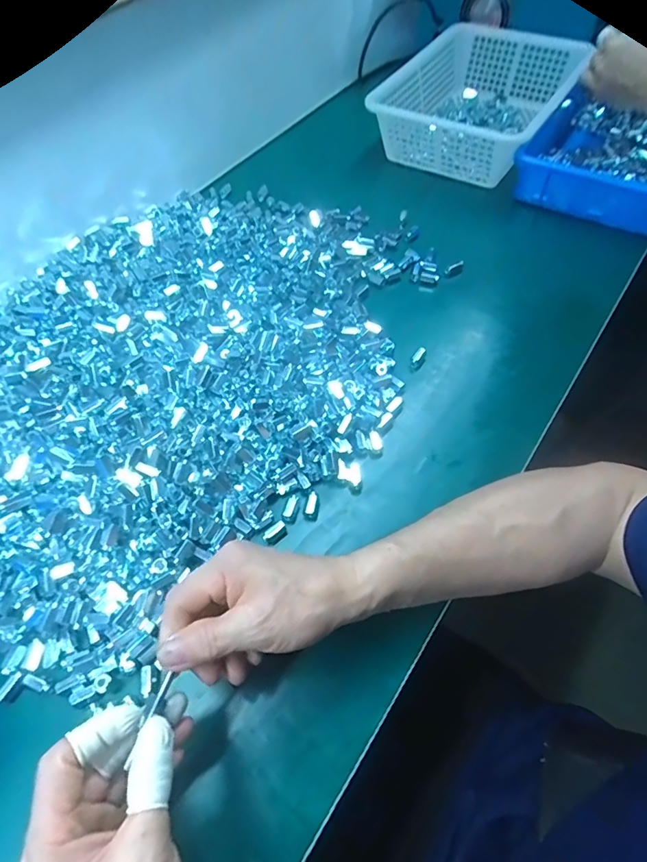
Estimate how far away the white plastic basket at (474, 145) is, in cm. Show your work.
Opposite edges: (366, 107), (591, 46)
Physical span ≈ 33.9 cm
Span in the image = sqrt((591 - 366)^2 + (107 - 46)^2) = 233 px
Focal length ≈ 480 px
Distance from the camera = focal length * physical span / span in the image = 480 * 33.9 / 233 = 69.8 cm
